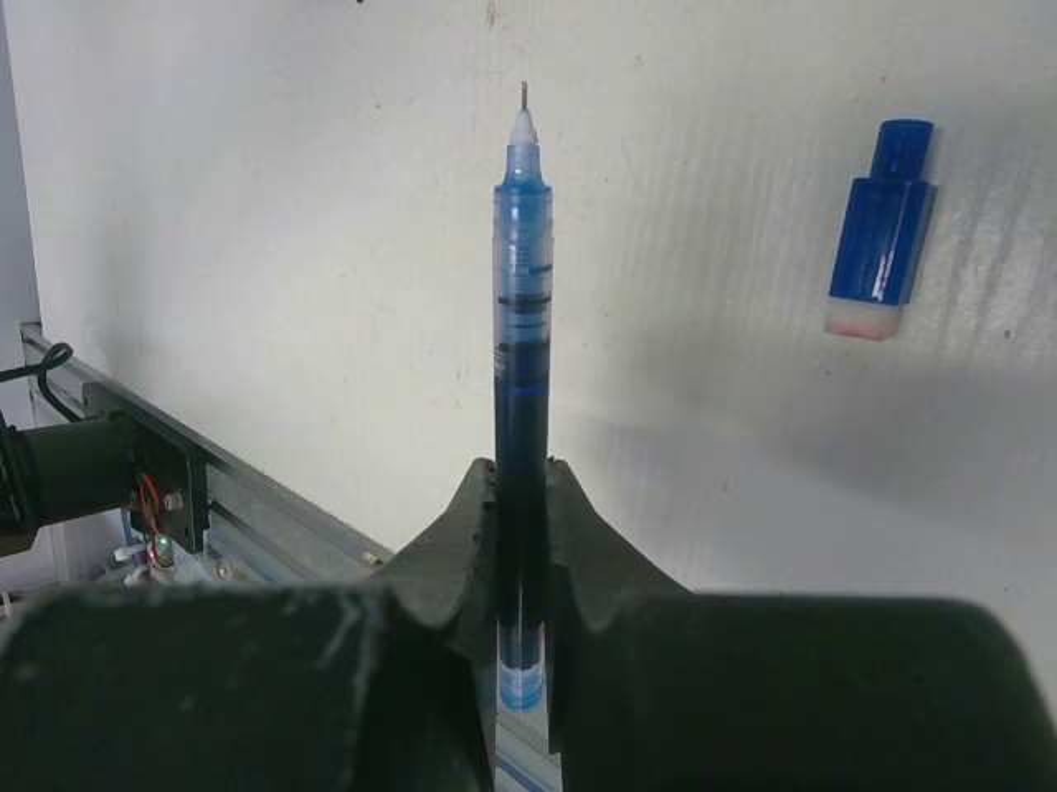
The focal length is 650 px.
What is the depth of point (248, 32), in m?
0.28
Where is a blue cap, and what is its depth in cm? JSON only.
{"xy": [889, 205], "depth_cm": 11.7}
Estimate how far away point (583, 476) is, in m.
0.19
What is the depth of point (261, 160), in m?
0.28
